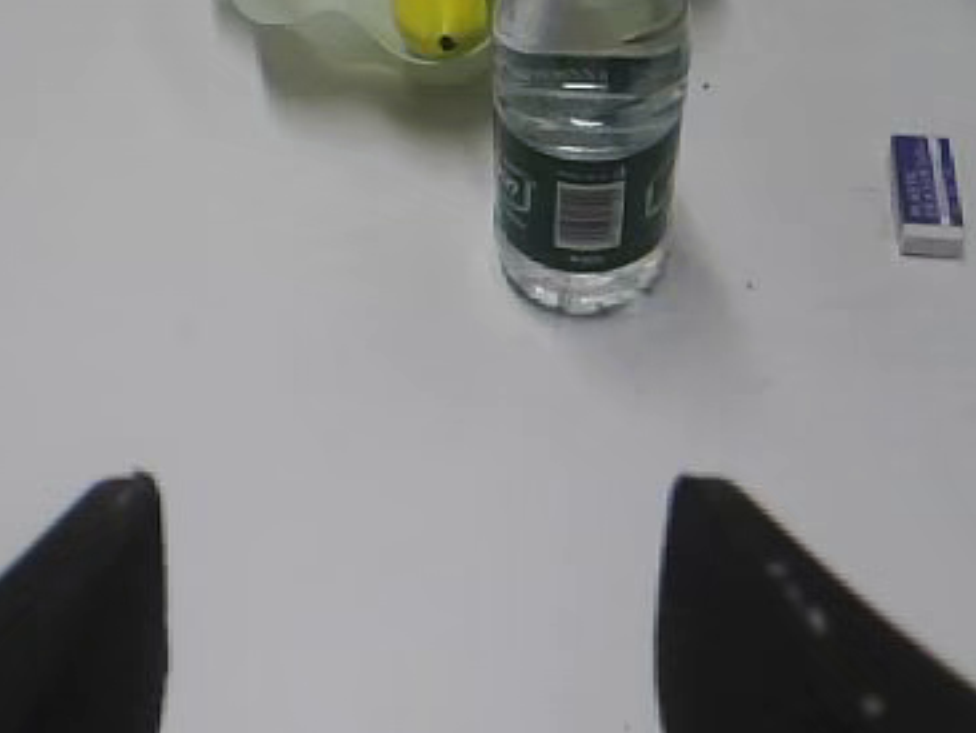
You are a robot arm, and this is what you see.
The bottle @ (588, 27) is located 0.252 meters from the end effector's fingertips.
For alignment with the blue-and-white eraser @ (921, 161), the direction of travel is right.
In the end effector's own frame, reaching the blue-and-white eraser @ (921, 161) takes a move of 0.187 meters to the right, 0.077 meters down and 0.343 meters forward.
